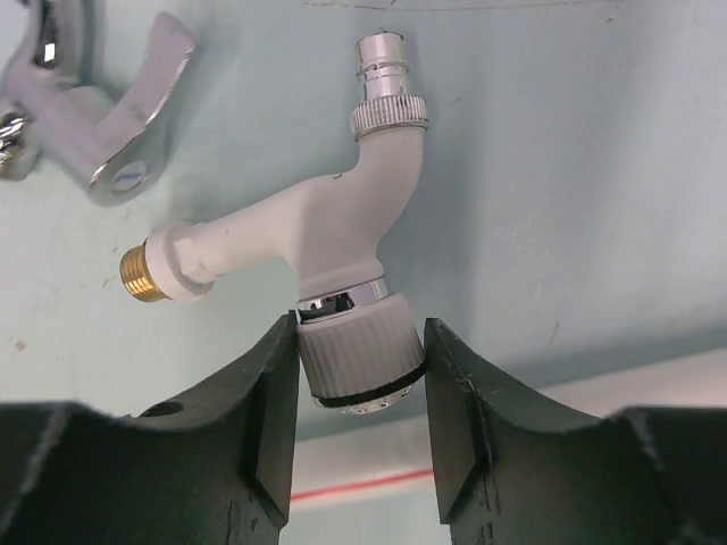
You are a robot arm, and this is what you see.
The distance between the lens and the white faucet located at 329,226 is 13.0cm.
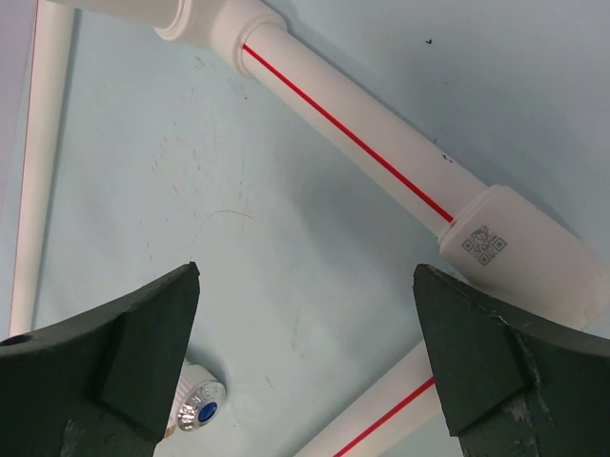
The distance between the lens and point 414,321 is 17.0cm.
